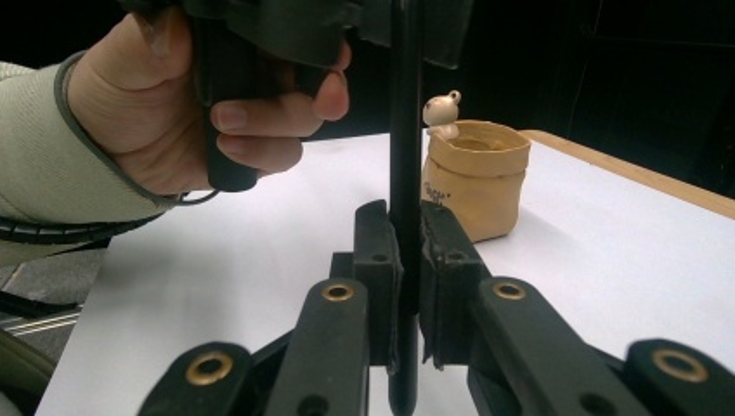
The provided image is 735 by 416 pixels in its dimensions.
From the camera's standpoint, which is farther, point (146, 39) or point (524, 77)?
point (524, 77)

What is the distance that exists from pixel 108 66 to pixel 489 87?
3.972 feet

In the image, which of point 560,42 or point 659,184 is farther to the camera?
point 560,42

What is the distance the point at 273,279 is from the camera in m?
0.251

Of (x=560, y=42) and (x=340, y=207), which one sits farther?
(x=560, y=42)

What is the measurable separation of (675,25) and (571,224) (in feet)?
3.918

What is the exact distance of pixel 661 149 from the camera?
125.0cm

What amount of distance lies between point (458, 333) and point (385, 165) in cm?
37.0

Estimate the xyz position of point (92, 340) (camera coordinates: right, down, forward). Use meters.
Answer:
(-0.149, 0.072, 0.203)

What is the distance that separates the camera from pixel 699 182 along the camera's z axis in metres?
1.222

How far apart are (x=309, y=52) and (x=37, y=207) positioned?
16.7cm

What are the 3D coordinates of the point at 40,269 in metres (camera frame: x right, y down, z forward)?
(-1.212, 0.224, 1.390)

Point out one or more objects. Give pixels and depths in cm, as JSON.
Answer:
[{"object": "tan sack-shaped holder", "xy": [475, 182], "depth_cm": 26.6}]

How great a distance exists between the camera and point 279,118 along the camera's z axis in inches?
6.15

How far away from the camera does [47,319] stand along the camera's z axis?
1140 millimetres

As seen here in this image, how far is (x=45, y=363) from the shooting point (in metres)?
0.330

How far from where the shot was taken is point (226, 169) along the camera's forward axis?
17.7 cm

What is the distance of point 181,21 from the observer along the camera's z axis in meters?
0.135
